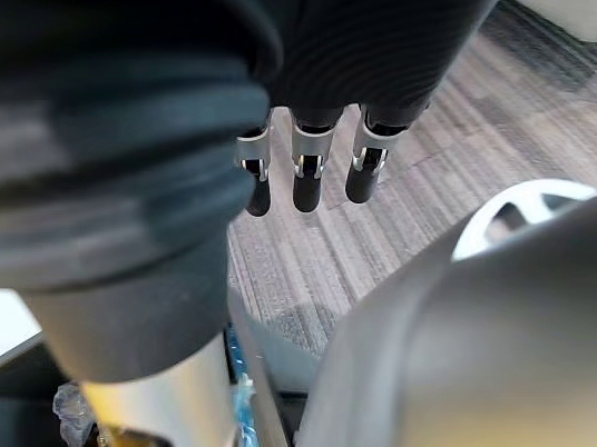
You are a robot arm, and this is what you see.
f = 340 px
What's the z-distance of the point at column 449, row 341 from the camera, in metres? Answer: 0.091 metres, roughly.
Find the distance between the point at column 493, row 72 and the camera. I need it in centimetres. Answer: 66.7 centimetres or so.
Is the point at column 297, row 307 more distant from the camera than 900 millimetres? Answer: no
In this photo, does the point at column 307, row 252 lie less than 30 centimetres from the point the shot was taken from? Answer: no
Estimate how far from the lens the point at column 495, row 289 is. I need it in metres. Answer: Depth: 0.087 metres.
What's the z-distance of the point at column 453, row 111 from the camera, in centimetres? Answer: It's about 66.2 centimetres away.
